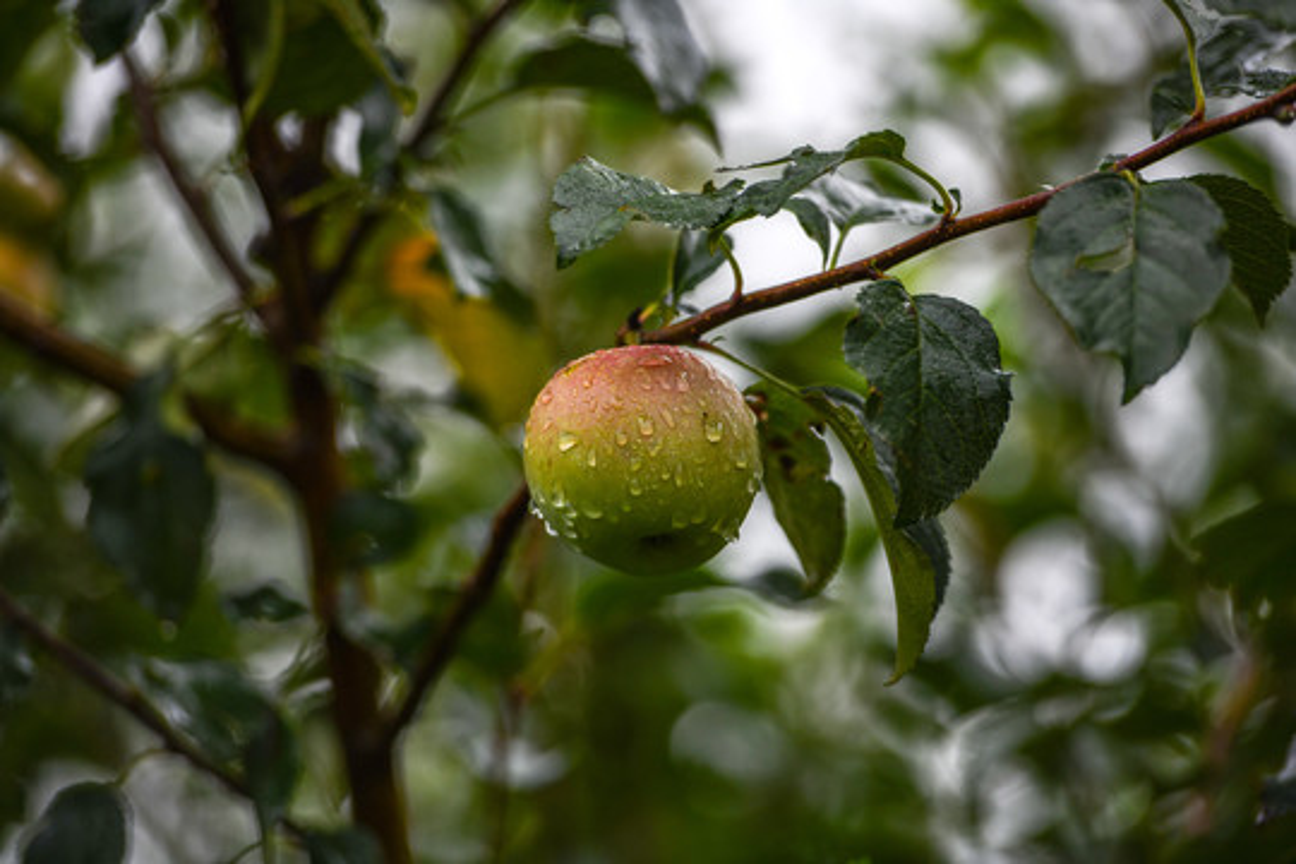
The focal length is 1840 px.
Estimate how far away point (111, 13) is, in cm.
53.5
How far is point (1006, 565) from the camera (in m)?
0.939
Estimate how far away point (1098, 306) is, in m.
0.425
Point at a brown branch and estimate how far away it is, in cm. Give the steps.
Pixel: (462, 610)
Edge pixels: (390, 740), (526, 488)
Apparent size = sqrt((526 - 390)^2 + (740 - 488)^2) = 286 px
True size: about 8.9 cm
Depth = focal length * true size / apparent size = 1840 * 8.9 / 286 = 57.3 cm
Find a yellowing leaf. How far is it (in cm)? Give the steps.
Pixel: (471, 334)
Edge pixels: (397, 243), (529, 406)
Apparent size = sqrt((529 - 397)^2 + (406 - 243)^2) = 210 px
True size: about 8.8 cm
Depth = focal length * true size / apparent size = 1840 * 8.8 / 210 = 77.1 cm
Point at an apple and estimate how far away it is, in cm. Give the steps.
Pixel: (642, 457)
Edge pixels: (531, 409), (750, 507)
Apparent size = sqrt((750 - 531)^2 + (507 - 409)^2) = 240 px
True size: about 6.3 cm
Depth = focal length * true size / apparent size = 1840 * 6.3 / 240 = 48.3 cm
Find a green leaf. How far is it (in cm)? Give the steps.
Pixel: (898, 543)
Edge pixels: (841, 392), (925, 646)
Apparent size = sqrt((925 - 841)^2 + (646 - 392)^2) = 268 px
True size: about 7.1 cm
Depth = focal length * true size / apparent size = 1840 * 7.1 / 268 = 48.7 cm
